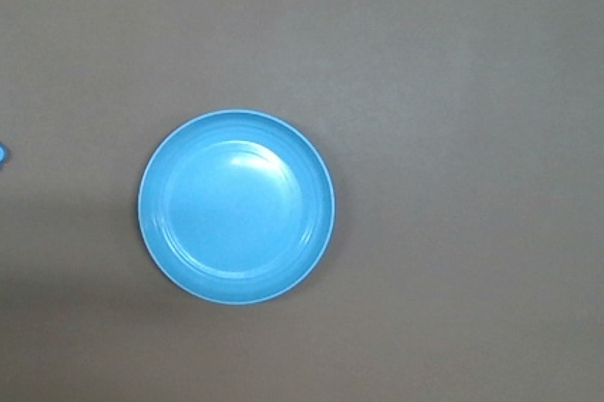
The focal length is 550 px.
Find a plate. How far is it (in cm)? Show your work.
Pixel: (236, 199)
Endpoints: (139, 207), (333, 207)
Apparent span = 333 - 139 = 194 px
Real span ≈ 19.6 cm
Depth = focal length × real span / apparent span = 550 × 19.6 / 194 = 55.6 cm
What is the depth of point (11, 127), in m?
0.564
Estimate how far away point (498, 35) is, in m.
0.536
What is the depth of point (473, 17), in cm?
53.4
